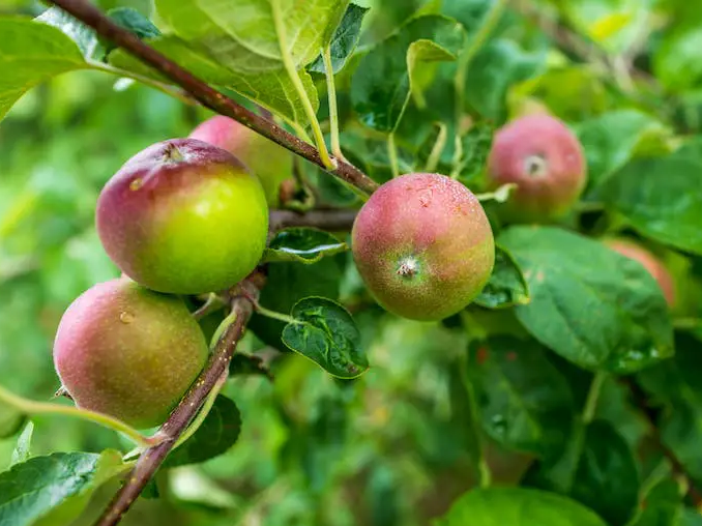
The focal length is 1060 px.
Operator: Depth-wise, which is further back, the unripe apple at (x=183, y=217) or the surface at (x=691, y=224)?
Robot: The surface at (x=691, y=224), by depth.
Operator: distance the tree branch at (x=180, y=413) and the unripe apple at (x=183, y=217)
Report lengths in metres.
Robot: My estimate is 0.057 m.
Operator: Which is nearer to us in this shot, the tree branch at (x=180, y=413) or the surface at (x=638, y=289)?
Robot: Pretty sure it's the tree branch at (x=180, y=413).
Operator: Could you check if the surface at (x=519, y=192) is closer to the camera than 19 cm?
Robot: No
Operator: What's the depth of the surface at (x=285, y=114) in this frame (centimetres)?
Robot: 33.4 cm, roughly.
